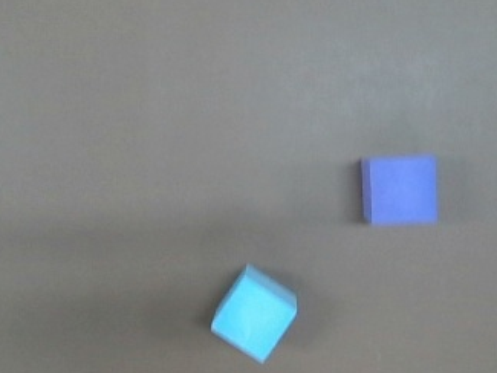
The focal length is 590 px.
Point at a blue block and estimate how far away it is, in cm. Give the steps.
Pixel: (399, 184)
Endpoints: (363, 190), (436, 190)
Size in pixels = 436 - 363 = 73 px
Actual size ≈ 6.5 cm
Distance from the camera = focal length · actual size / size in pixels = 590 · 6.5 / 73 = 52.5 cm
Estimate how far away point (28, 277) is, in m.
0.614
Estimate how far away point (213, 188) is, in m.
0.599
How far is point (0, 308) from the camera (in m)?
0.618
